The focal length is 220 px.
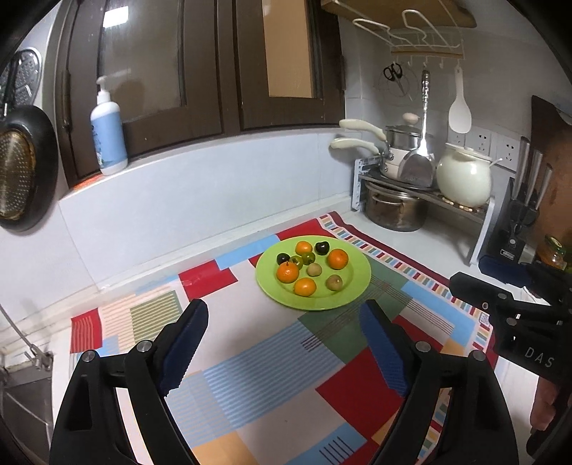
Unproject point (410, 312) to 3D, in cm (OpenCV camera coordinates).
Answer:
(21.7, 12.0, 31.6)

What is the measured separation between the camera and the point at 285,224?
53.6 centimetres

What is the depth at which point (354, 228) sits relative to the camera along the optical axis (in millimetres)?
562

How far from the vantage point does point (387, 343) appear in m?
0.076

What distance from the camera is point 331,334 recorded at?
0.992ft

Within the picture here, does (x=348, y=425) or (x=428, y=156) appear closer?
(x=348, y=425)

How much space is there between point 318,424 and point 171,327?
0.225 m

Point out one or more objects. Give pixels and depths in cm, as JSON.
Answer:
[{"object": "patterned cloth", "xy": [250, 375], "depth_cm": 25.3}, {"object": "green plate", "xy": [351, 285], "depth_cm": 37.2}]

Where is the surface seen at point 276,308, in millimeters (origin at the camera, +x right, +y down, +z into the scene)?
(-12, 110, 357)

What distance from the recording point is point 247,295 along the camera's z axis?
385 millimetres

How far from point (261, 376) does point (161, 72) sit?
0.575 meters

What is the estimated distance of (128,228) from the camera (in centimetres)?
33.7

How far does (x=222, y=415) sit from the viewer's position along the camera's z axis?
20.1 centimetres

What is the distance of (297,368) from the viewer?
0.853 feet

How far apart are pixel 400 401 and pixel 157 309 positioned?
16.73 inches

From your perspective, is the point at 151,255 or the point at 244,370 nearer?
the point at 244,370

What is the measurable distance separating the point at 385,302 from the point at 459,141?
0.537 metres

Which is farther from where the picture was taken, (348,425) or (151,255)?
(151,255)
